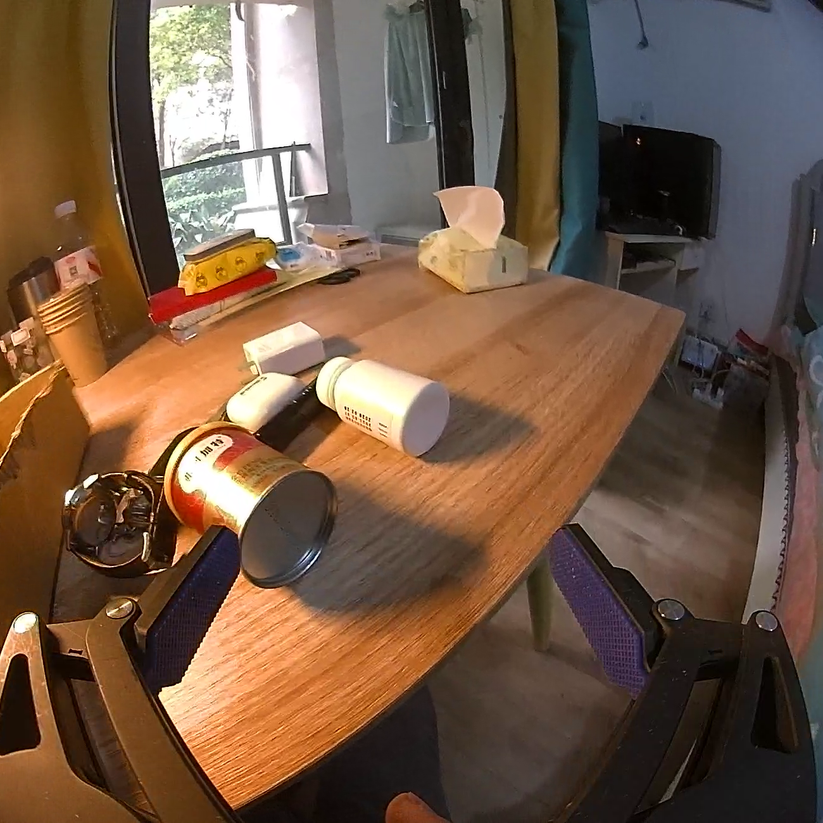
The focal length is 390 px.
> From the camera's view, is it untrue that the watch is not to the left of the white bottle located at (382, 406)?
yes
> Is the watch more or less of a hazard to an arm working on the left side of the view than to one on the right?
more
